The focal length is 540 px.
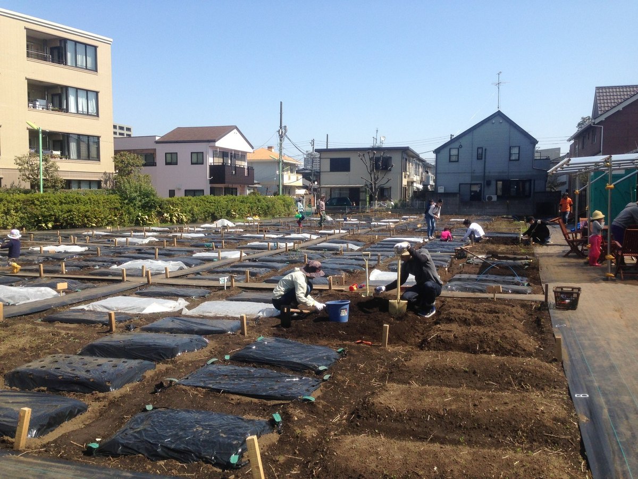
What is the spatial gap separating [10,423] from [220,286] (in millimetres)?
6072

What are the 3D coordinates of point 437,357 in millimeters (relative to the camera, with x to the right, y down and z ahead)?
(1235, 1235, 5664)

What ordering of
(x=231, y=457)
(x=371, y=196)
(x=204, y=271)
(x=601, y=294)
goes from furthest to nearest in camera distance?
(x=371, y=196)
(x=204, y=271)
(x=601, y=294)
(x=231, y=457)

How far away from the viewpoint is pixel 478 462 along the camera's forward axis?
3.52 metres

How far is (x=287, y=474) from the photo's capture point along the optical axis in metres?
3.51

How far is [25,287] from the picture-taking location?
368 inches

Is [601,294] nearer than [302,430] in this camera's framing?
No

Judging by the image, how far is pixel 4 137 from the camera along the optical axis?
2703cm

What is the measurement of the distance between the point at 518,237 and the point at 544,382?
14577 millimetres

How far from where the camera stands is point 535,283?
10.2 m

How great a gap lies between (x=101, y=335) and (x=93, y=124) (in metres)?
27.7

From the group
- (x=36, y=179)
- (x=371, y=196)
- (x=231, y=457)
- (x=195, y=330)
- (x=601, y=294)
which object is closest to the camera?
(x=231, y=457)

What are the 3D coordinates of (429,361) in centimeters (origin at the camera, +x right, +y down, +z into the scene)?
(114, 125, 556)

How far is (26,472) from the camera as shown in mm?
3533

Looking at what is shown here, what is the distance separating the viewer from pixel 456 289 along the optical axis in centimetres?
942

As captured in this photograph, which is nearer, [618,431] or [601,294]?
[618,431]

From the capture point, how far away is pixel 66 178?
98.0 feet

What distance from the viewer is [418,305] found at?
775 cm

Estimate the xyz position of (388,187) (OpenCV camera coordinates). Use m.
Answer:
(6.32, -4.77, 49.41)

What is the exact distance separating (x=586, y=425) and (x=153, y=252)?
13.0m

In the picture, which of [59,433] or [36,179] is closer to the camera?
[59,433]

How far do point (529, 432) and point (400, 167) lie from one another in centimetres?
4595

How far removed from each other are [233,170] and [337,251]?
29186mm
